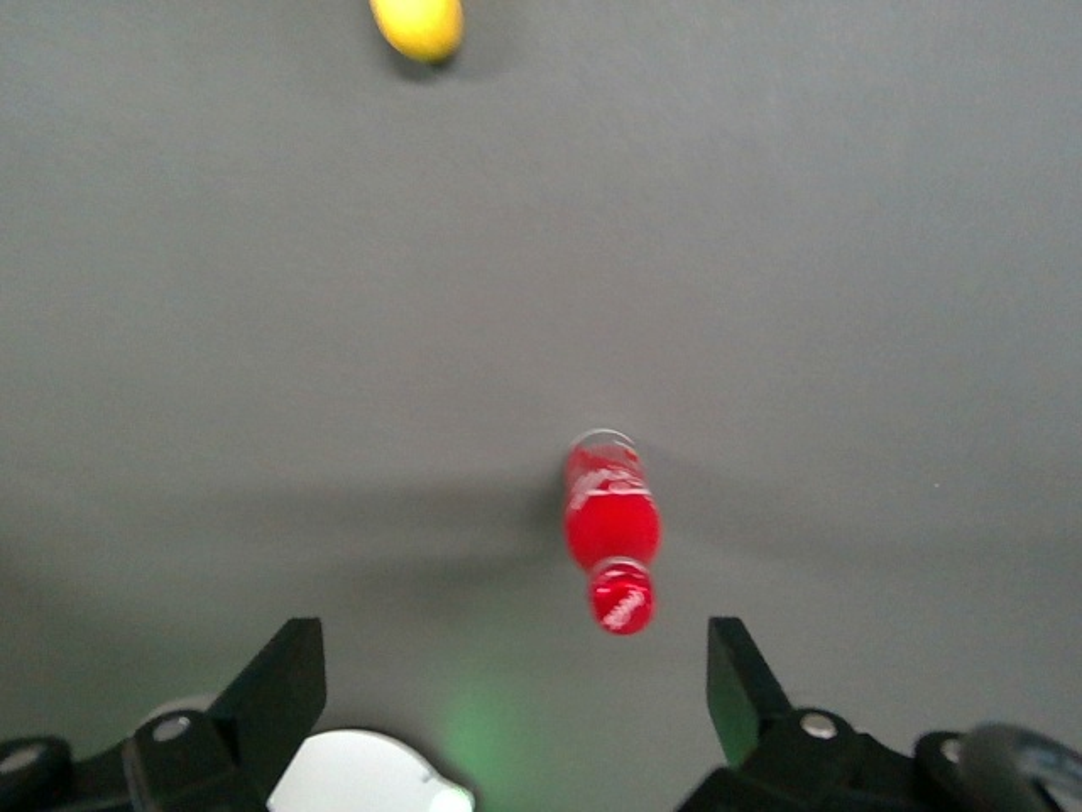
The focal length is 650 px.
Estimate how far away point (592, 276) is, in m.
0.424
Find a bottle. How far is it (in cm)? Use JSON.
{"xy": [611, 511], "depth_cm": 32.4}
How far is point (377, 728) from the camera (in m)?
0.510
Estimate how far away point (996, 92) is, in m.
0.396
